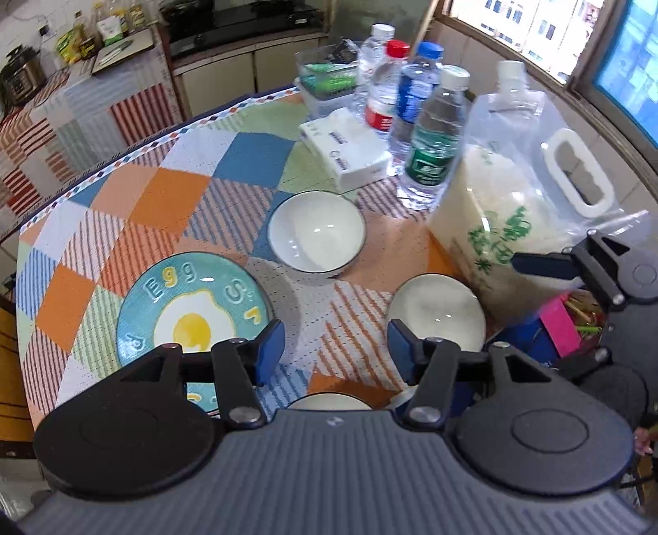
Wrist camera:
Would turning the camera to the right make the teal plate at pixel (193,299) drift toward the edge of the frame? Answer in JSON.
=> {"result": "yes"}
To look directly at the teal plate at pixel (193,299), should a person facing the camera head-on turn right or left? Answer in JSON.
=> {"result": "right"}
